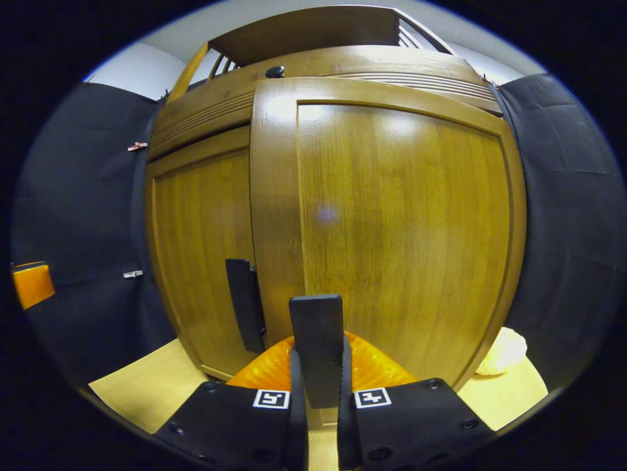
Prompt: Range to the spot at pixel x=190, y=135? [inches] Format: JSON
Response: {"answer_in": 9.6}

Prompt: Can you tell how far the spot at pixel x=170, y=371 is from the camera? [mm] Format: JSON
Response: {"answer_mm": 393}

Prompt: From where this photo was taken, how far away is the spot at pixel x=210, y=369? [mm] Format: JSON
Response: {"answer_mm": 337}

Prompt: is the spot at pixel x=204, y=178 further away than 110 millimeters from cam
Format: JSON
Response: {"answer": true}

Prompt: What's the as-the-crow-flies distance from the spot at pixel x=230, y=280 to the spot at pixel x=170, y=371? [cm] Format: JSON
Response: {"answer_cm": 56.7}

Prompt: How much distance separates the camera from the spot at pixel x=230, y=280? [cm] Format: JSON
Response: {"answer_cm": 22.0}

